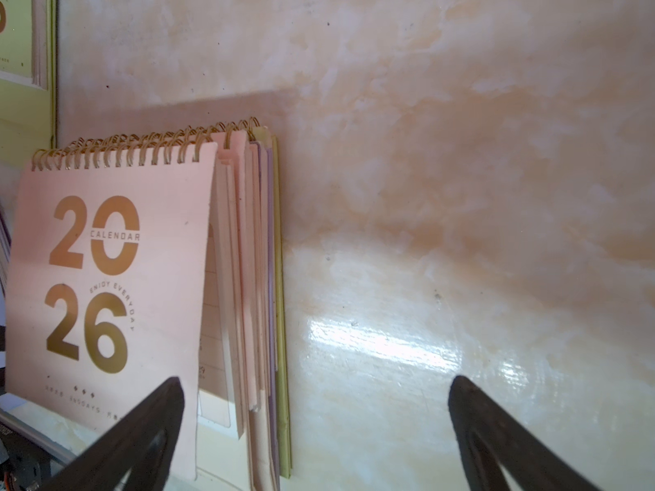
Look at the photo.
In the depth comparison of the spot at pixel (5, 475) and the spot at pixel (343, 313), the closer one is the spot at pixel (343, 313).
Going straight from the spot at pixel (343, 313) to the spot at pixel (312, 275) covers 2.8 cm.
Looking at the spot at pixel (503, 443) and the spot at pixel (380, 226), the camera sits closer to the spot at pixel (503, 443).
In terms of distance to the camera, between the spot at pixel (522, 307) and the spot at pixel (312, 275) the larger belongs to the spot at pixel (312, 275).
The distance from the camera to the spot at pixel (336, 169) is 15.4 cm.
